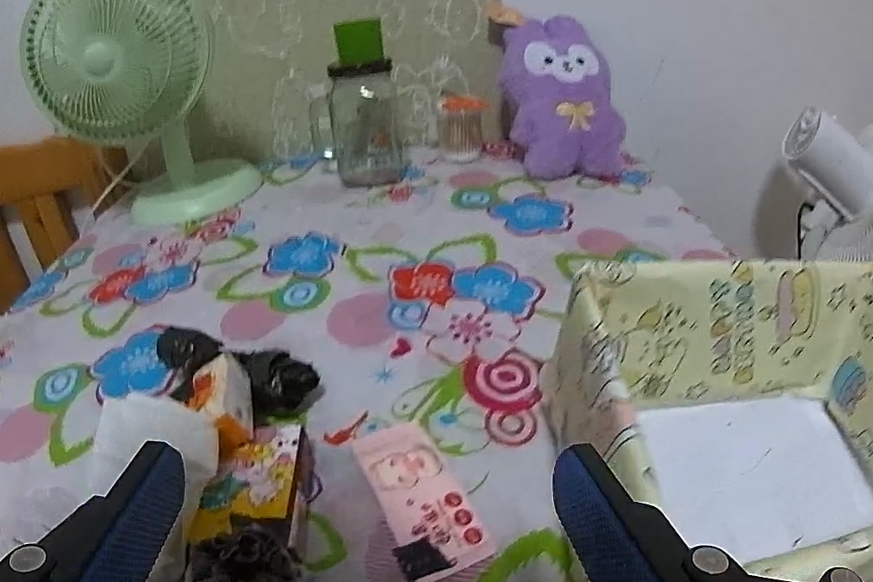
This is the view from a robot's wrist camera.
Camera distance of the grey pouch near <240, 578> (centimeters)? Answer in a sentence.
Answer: Seen from the camera, the grey pouch near <240, 578> lies at a depth of 16.5 cm.
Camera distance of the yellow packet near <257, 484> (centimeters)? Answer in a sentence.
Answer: Seen from the camera, the yellow packet near <257, 484> lies at a depth of 23.7 cm.
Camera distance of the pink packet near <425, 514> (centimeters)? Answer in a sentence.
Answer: Seen from the camera, the pink packet near <425, 514> lies at a depth of 23.0 cm.
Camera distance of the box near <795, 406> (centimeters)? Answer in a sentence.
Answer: Seen from the camera, the box near <795, 406> lies at a depth of 23.0 cm.
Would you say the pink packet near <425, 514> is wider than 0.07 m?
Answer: no
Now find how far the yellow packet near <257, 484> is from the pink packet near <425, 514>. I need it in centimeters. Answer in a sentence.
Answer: The actual distance between the pink packet near <425, 514> and the yellow packet near <257, 484> is close to 7.9 cm.
